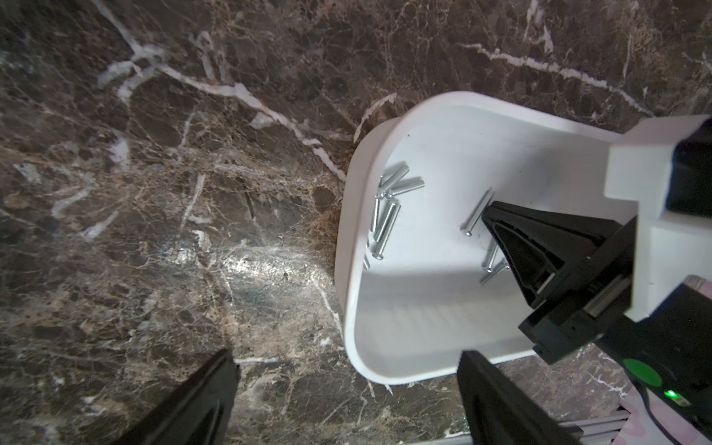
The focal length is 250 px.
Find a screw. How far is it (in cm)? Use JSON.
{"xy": [389, 223], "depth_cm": 19.6}
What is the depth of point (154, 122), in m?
0.133
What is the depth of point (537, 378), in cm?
37.1
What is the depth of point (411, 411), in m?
0.287
